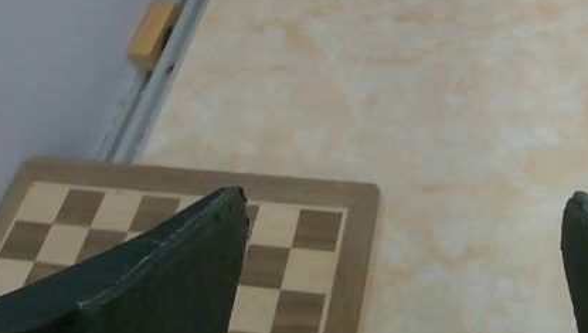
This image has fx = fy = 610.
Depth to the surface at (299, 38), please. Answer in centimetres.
56.8
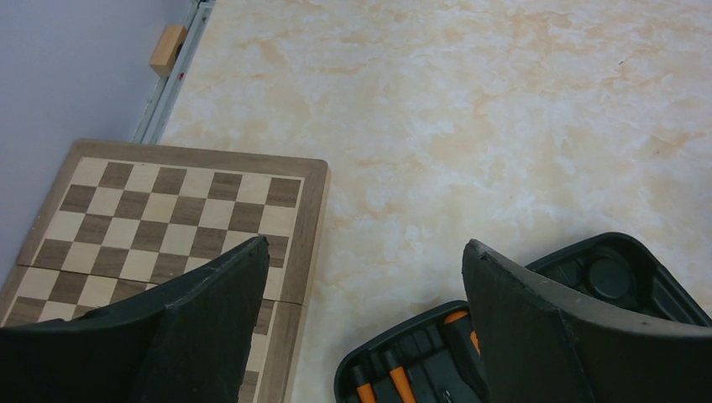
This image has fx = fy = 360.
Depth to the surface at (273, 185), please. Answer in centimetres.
36.2
